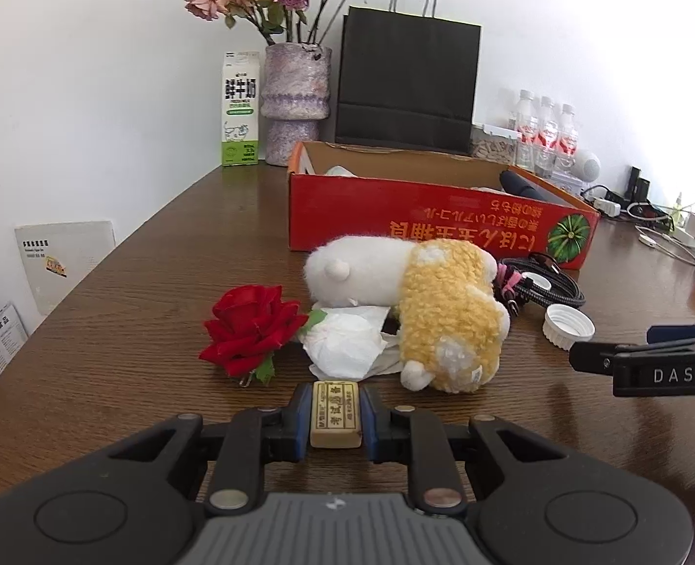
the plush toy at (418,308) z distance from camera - 185 millimetres
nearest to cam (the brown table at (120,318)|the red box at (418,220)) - The brown table
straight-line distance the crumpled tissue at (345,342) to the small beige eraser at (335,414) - 62 millimetres
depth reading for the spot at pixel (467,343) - 165 millimetres
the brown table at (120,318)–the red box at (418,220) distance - 258 millimetres
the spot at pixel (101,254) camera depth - 862 millimetres
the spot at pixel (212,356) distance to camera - 179 millimetres
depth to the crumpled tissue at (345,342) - 184 millimetres
